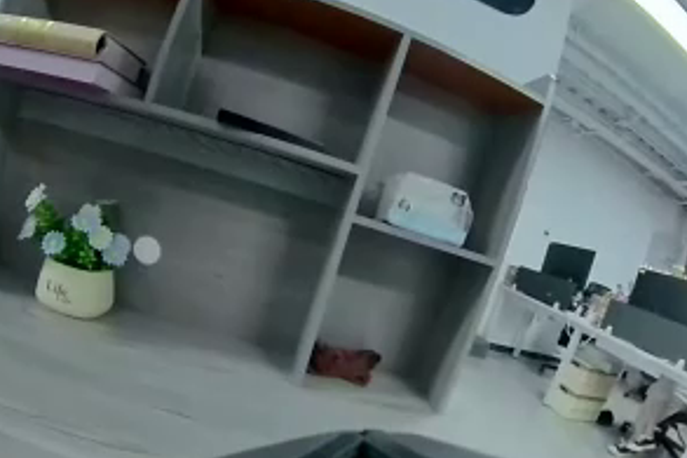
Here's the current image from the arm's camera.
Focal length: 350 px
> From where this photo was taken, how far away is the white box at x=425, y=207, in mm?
523 mm
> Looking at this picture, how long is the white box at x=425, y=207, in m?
0.143 m
